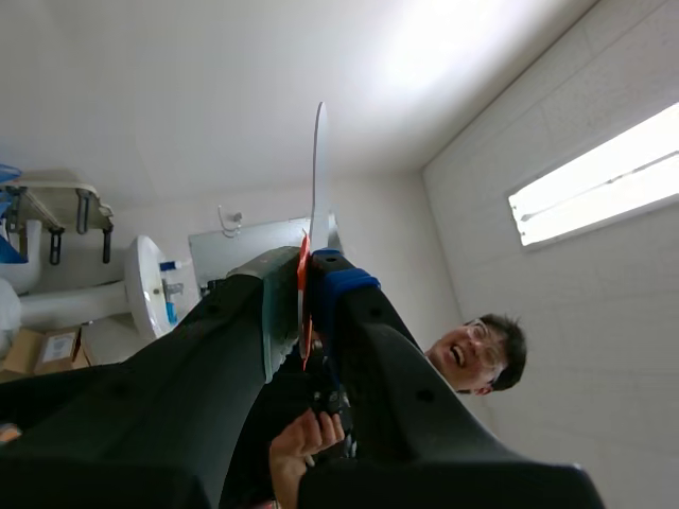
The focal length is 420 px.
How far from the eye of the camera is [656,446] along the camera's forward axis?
150.0 cm

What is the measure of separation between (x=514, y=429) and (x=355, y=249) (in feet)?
4.325

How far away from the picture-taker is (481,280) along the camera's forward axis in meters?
2.282

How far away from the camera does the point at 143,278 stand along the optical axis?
1939 mm

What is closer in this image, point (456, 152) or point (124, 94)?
point (124, 94)

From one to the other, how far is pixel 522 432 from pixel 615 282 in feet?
3.436

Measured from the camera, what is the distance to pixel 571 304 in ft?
5.705

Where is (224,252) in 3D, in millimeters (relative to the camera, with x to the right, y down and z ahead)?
(-713, 5, 2435)

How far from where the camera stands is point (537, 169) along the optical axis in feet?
5.858

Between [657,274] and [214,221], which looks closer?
[657,274]

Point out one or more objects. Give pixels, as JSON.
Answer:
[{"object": "thin pale paddle", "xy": [319, 180]}]

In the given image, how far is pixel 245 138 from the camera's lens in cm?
181.5

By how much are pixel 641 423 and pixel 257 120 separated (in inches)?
74.44

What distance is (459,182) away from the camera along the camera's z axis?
2.301 meters

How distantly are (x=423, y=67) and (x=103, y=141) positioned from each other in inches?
49.85

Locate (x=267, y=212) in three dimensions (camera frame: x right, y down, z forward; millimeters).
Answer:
(-454, -229, 2419)

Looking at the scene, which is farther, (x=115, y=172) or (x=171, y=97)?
(x=115, y=172)

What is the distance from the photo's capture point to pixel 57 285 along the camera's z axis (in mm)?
2149
